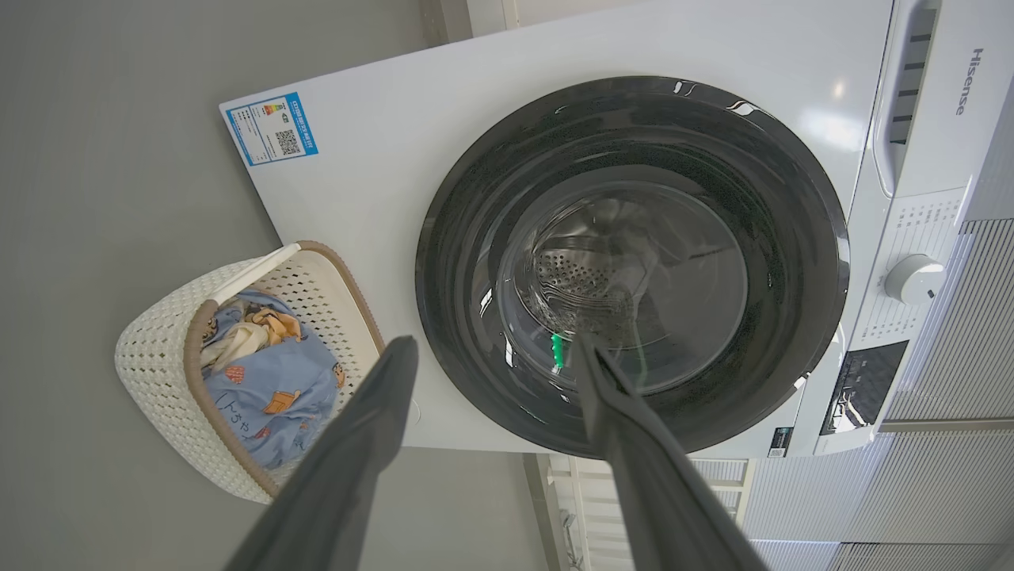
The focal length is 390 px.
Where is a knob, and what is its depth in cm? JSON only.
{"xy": [915, 279], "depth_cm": 39.0}
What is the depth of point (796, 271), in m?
0.385
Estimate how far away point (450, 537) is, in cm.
101.7
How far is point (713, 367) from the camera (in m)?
0.469
